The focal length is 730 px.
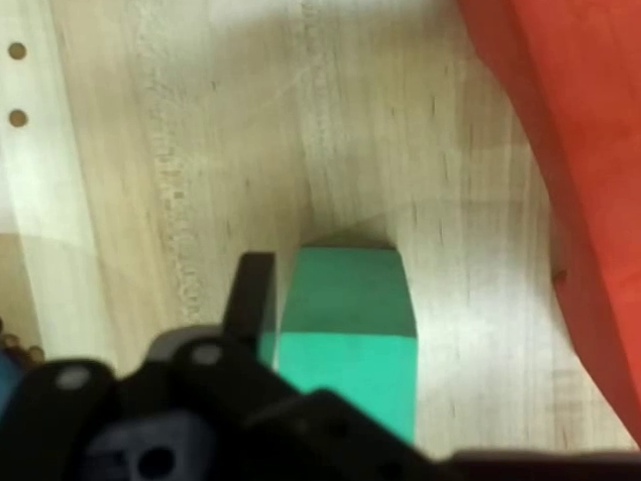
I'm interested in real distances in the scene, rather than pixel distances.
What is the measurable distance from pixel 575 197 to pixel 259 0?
12.2cm

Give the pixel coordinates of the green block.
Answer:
(348, 378)

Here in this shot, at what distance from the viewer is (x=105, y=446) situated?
104mm

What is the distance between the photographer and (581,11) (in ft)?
0.530

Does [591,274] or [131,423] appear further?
[591,274]

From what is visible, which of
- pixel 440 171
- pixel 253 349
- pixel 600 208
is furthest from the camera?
pixel 440 171

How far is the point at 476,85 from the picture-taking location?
240 mm

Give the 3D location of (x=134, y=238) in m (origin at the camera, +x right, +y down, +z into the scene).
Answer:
(-0.066, -0.001, 0.262)

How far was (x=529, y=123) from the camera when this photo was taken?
19.6 centimetres

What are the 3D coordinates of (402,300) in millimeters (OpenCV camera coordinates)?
(24, 18, 212)

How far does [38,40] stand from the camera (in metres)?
0.243

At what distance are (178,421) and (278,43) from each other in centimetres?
15.8

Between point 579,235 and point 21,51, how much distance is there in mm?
188

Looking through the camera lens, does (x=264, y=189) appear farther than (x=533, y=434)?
No

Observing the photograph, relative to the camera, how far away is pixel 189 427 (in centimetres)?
11.2

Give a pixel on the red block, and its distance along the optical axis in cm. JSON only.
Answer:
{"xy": [620, 104], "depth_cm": 16.8}

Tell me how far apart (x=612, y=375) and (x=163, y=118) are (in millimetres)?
165

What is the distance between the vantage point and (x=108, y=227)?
0.857 feet

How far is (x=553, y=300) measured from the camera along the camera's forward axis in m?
0.262
